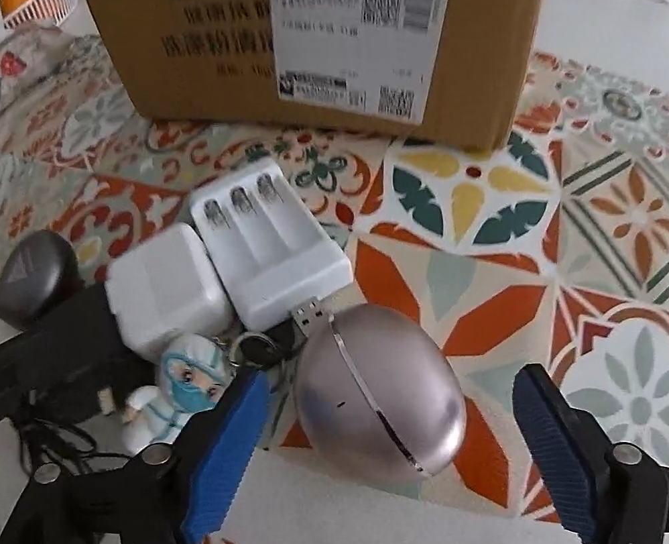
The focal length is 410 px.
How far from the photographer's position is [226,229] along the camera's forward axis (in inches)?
7.16

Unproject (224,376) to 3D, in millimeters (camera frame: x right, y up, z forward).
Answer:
(-40, -37, 142)

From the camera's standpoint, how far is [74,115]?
28.2 centimetres

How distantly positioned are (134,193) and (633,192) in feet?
0.916

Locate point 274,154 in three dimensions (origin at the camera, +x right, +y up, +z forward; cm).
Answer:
(-3.3, 6.3, 21.5)

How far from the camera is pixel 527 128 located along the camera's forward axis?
0.672 ft

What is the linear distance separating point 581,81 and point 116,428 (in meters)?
0.337

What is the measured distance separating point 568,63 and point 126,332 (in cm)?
31.6

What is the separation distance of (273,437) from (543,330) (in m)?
0.113

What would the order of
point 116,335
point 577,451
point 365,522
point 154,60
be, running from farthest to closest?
point 154,60 → point 116,335 → point 365,522 → point 577,451

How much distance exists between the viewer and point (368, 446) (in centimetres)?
11.5

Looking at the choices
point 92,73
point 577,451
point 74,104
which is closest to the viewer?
point 577,451

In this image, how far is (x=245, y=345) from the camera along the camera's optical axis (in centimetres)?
15.4

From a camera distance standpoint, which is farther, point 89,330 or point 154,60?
point 154,60

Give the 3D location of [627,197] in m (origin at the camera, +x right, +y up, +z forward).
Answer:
(0.152, 0.039, 0.174)

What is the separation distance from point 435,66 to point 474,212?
0.069 m

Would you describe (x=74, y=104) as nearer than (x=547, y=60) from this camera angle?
No

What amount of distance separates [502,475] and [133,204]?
0.224 metres

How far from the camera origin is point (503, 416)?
0.136 meters

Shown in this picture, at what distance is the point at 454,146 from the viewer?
20.3 centimetres

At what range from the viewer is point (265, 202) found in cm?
18.7

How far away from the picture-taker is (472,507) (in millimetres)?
122

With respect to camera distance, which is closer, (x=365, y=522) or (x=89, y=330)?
(x=365, y=522)
